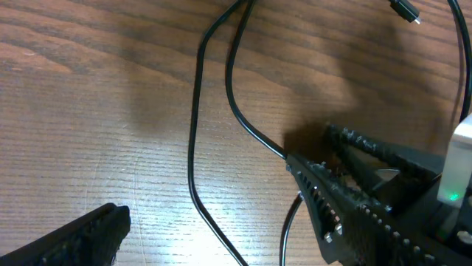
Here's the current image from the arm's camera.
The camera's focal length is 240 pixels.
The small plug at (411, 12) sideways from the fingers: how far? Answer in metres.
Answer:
right: 0.144 m
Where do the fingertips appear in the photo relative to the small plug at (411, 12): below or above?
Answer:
below
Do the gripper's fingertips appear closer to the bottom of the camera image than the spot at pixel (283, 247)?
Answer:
no
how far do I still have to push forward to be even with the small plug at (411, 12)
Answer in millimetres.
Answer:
149 mm
